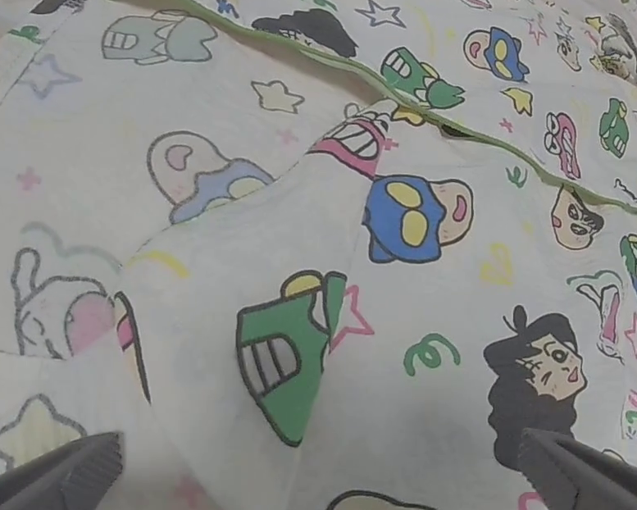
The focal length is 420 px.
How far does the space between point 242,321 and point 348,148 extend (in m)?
0.075

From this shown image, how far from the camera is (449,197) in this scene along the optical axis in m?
0.172

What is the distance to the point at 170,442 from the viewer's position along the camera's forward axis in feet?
0.341

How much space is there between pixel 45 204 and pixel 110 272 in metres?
0.030

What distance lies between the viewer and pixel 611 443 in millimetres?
156

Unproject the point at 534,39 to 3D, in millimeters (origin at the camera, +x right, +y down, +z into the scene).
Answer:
(162, -159, 272)

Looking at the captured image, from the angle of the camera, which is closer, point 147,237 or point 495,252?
point 147,237

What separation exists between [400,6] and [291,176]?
150 millimetres

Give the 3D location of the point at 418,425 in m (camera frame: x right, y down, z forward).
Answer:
(0.032, 0.055, 0.130)

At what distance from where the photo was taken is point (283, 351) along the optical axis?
12.0cm

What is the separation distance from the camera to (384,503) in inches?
4.64

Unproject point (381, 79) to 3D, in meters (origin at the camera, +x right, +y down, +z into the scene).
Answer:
(0.029, -0.080, 0.182)

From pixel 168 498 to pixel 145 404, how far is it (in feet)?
0.083

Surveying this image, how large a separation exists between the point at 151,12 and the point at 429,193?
14.0 centimetres

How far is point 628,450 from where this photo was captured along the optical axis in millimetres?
159

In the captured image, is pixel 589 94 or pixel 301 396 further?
pixel 589 94

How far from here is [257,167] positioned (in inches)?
5.71

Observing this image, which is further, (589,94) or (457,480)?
(589,94)

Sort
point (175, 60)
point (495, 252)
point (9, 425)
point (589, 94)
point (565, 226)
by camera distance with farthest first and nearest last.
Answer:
point (589, 94) → point (565, 226) → point (495, 252) → point (175, 60) → point (9, 425)

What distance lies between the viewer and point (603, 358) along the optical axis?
17.3cm

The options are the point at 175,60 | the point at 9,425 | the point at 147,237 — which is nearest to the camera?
the point at 9,425

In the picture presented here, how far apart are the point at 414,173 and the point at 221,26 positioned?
0.343 feet

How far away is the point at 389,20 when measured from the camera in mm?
211
